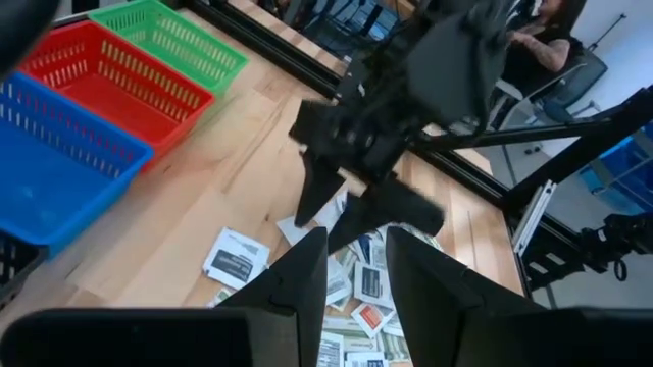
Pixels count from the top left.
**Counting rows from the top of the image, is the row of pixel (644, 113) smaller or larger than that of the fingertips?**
Smaller.

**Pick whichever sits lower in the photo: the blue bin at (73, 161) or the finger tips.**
The finger tips.

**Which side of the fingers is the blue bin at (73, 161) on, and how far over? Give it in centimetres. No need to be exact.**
24cm to the left.

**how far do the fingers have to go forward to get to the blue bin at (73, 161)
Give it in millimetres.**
~192mm.

